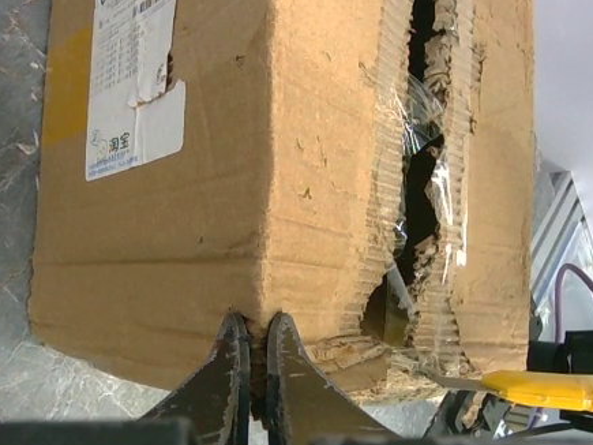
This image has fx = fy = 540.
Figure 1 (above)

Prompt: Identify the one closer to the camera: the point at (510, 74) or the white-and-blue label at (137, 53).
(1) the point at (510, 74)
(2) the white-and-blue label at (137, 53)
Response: 2

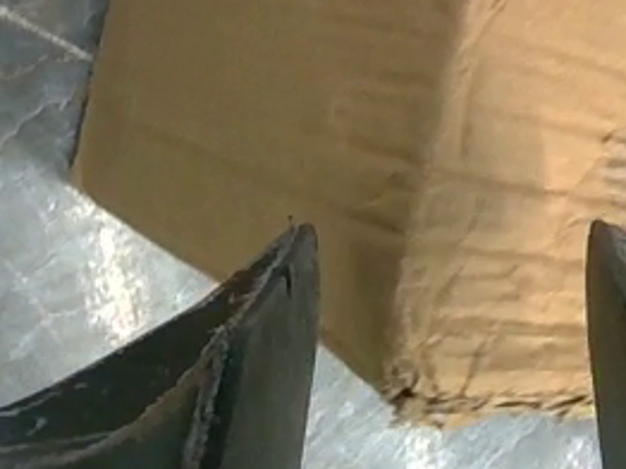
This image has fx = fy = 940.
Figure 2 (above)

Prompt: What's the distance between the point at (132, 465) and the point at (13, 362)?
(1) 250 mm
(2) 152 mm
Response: 1

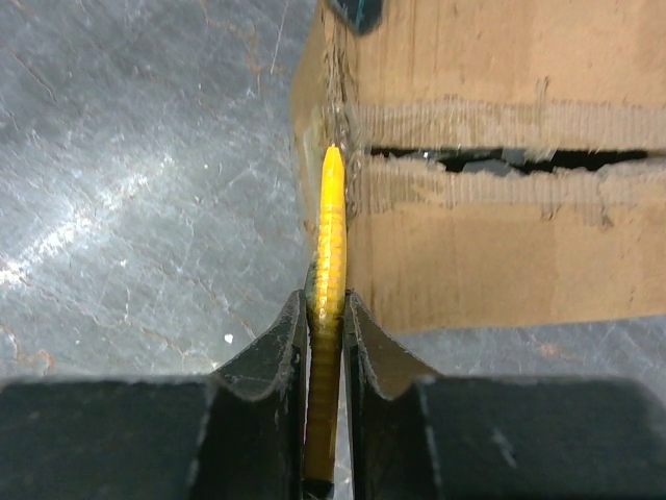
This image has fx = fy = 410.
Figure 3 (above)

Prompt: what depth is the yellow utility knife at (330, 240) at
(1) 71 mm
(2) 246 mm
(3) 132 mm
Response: 3

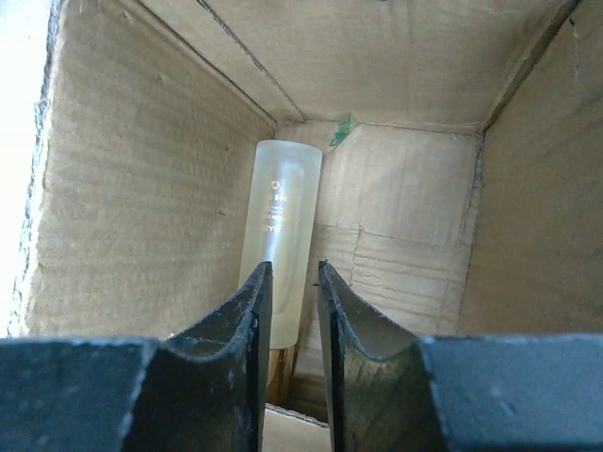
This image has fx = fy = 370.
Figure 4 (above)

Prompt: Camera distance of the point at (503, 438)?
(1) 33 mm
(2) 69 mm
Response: 1

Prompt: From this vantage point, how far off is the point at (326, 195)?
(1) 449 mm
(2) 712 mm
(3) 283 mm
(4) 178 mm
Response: 3

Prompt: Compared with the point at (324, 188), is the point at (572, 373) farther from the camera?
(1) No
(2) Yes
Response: 1

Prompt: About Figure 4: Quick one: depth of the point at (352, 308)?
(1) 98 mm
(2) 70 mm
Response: 1

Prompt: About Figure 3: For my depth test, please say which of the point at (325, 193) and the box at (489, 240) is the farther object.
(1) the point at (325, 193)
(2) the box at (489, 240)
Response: 2

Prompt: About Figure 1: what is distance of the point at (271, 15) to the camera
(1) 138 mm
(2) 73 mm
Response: 1

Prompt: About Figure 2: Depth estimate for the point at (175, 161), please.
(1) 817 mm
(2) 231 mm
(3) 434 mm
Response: 2

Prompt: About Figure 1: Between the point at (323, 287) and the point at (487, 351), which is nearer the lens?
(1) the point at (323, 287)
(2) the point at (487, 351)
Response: 1

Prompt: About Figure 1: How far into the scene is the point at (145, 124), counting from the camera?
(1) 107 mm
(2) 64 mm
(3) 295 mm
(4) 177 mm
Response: 4

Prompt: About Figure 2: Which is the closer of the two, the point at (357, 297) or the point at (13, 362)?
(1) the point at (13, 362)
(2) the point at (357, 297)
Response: 2

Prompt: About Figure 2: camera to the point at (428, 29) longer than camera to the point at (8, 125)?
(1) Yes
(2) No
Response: 2

